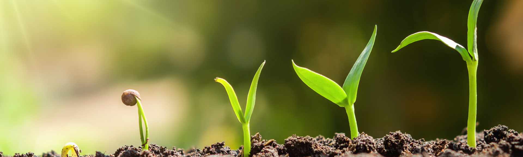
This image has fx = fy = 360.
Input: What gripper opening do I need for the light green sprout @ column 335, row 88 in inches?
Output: Around 1 in.
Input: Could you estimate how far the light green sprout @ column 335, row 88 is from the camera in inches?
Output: Around 4 in.
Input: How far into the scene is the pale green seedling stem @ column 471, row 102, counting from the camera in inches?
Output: Around 4 in.
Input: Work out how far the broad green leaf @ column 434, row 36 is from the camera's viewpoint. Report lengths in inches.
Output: Around 4 in.
